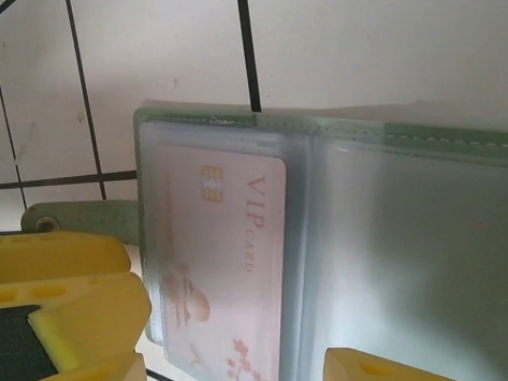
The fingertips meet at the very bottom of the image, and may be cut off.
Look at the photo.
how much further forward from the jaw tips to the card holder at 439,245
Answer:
about 20 mm
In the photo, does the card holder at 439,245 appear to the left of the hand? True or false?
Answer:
false
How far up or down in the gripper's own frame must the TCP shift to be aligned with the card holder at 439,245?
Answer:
up: 21 mm
